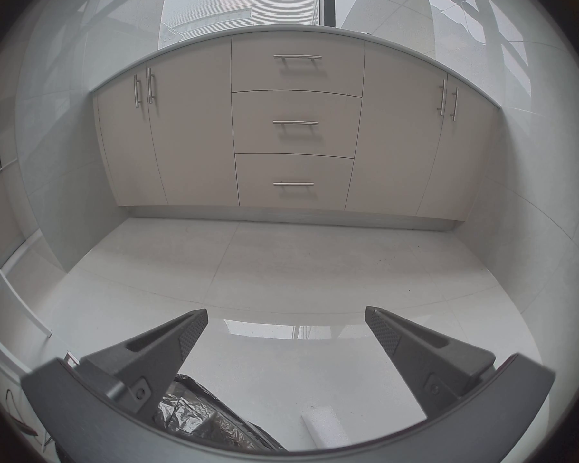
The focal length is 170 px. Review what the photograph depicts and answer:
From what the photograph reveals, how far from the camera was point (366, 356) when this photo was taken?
32.4 cm

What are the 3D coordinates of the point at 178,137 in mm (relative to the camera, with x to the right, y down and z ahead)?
(-434, -371, 523)

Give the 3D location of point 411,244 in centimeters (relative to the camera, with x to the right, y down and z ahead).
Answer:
(59.0, 6.3, 70.5)

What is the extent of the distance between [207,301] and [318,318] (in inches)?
12.42

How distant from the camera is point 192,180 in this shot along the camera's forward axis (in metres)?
0.628

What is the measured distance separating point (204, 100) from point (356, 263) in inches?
32.14

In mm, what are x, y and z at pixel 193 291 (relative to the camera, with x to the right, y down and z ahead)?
(-296, 187, 454)

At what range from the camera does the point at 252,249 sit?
63.5cm

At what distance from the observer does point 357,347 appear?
0.345m

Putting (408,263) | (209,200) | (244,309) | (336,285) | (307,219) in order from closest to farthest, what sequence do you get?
(244,309), (336,285), (408,263), (209,200), (307,219)

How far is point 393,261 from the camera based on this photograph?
0.602 metres

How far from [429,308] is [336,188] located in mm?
544

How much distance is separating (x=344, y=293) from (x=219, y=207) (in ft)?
2.112

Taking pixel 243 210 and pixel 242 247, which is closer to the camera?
pixel 242 247

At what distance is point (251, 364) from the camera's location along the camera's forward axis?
0.307 m

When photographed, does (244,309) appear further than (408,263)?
No

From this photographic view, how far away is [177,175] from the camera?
2.008ft

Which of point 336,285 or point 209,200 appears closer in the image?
point 336,285

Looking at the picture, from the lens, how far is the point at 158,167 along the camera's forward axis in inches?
23.13

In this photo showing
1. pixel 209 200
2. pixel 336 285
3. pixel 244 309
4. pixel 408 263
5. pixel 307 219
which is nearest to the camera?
pixel 244 309

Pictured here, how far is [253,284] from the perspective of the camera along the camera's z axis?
49.8cm

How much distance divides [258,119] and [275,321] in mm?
631

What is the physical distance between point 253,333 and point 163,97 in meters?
0.865
